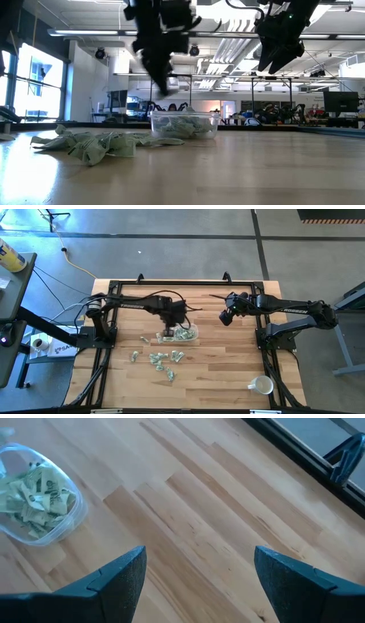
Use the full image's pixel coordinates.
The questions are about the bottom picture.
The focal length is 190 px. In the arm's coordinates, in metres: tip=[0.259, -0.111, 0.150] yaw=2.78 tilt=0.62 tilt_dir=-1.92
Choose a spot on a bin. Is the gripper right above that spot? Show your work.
Bin: pixel (36, 503)
Going straight down, the gripper lands at: (194, 563)
Offset right in the image ≈ -0.204 m
Offset up in the image ≈ 0.073 m
Image right, in the arm's axes = (cos(yaw), sin(yaw)) = (cos(2.78), sin(2.78)) = (-0.935, 0.354)
Image up, in the arm's axes = (-sin(yaw), cos(yaw)) = (-0.354, -0.935)
Move = offset right · image right + offset up · image up = -0.204 · (-0.935, 0.354) + 0.073 · (-0.354, -0.935) = (0.165, -0.140) m
New position = tip + move = (0.259, -0.111) + (0.165, -0.140) = (0.424, -0.251) m
Distance to move = √(0.165² + (-0.140)²) = 0.216 m
Lined up (within 0.02 m)? 0.216 ≥ 0.02, so no
